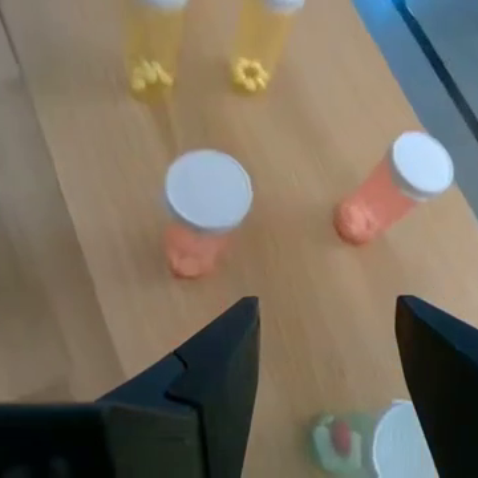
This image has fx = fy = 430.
If a strip of tape covers one side edge of the picture far enough to hide the pink bottle at 410,177 but not the cap at 207,181, which edge is it on: right or left?
Right.
The pink bottle at 410,177 sits toward which compass direction, east or west, if this photo was taken with the camera level and looking south?
West.
